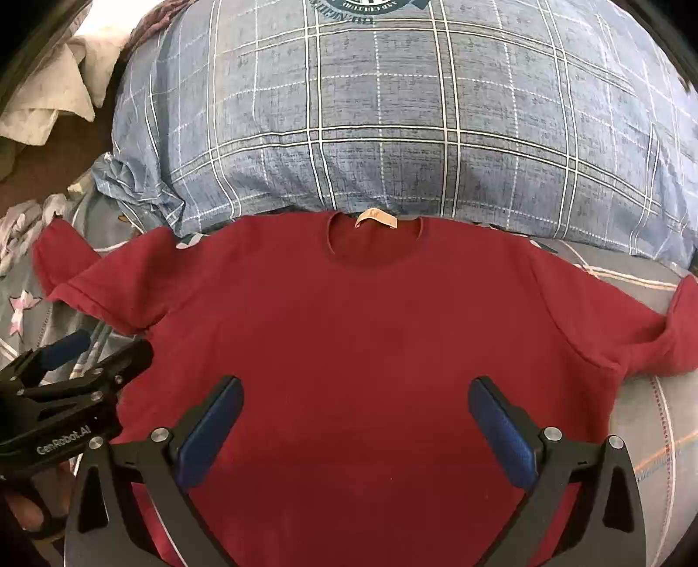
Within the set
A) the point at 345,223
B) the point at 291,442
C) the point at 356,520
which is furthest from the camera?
the point at 345,223

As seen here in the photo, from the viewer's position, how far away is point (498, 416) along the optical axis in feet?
0.258

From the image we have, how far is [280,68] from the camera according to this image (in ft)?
0.791

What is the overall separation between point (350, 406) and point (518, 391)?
96 mm

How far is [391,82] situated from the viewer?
0.232 metres

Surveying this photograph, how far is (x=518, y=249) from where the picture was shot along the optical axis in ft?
0.676

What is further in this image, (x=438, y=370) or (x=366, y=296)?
(x=366, y=296)

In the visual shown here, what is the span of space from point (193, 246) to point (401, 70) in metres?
0.324

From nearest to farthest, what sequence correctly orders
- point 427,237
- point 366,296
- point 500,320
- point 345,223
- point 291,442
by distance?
point 291,442
point 500,320
point 366,296
point 427,237
point 345,223

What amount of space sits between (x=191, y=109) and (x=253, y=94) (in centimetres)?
11.8

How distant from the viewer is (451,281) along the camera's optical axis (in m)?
0.193

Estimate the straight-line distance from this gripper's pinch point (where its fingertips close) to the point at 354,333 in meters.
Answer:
0.043

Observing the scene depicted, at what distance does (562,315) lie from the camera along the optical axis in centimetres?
15.0

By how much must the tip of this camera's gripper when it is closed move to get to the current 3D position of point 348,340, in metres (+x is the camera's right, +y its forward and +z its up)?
(-0.003, 0.039, 0.006)

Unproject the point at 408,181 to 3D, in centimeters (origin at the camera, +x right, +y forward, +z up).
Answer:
(6.6, 28.4, 12.7)

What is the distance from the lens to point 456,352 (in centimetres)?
15.1

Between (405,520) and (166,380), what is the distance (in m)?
0.182

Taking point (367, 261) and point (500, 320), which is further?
point (367, 261)

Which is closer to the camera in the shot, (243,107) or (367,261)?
(367,261)

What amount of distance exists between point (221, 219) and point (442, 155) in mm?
312

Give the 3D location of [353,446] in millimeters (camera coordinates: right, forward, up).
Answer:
(1, 119, -77)

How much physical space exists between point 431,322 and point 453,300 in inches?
1.03

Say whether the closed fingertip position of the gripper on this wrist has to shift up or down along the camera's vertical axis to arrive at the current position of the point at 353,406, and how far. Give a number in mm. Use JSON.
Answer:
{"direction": "down", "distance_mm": 24}

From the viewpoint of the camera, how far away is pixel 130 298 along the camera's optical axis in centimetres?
19.6

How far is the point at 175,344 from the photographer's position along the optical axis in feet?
0.600

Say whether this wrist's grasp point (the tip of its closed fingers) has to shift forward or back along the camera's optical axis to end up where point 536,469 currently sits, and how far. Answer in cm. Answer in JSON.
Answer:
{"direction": "back", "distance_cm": 7.8}

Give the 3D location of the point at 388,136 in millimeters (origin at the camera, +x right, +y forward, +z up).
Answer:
(41, 261, 173)
